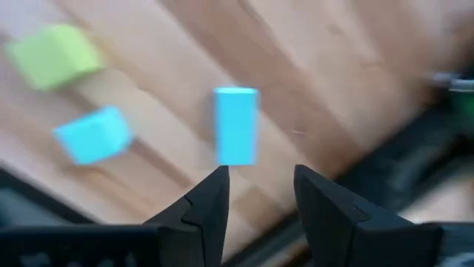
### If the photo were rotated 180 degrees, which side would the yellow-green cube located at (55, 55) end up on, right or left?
right

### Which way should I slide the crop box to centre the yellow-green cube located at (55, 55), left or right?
left

